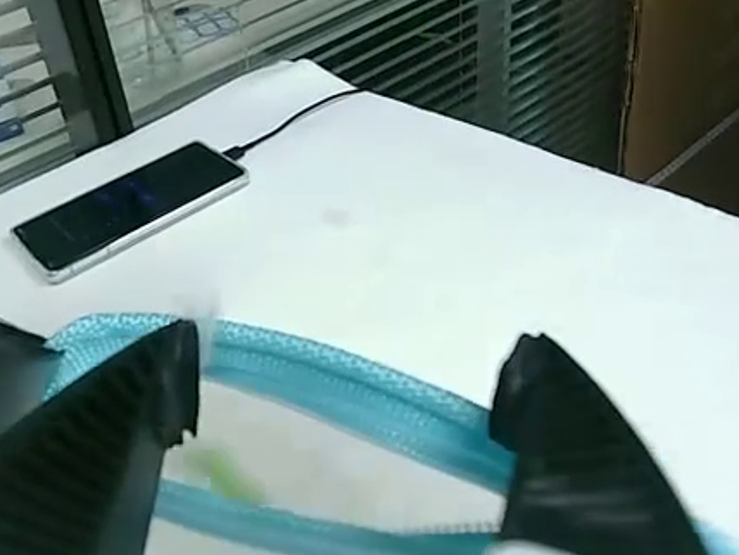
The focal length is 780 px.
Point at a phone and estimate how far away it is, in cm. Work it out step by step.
Pixel: (133, 208)
Endpoints: (31, 257), (230, 157)
Span in the image = √((230 - 31)² + (257 - 157)²) = 223 px
Actual span ≈ 17.3 cm
Distance = focal length · actual span / span in the image = 780 · 17.3 / 223 = 60.5 cm
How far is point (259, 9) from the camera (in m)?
0.834
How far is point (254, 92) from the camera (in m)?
0.729
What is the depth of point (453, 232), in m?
0.513
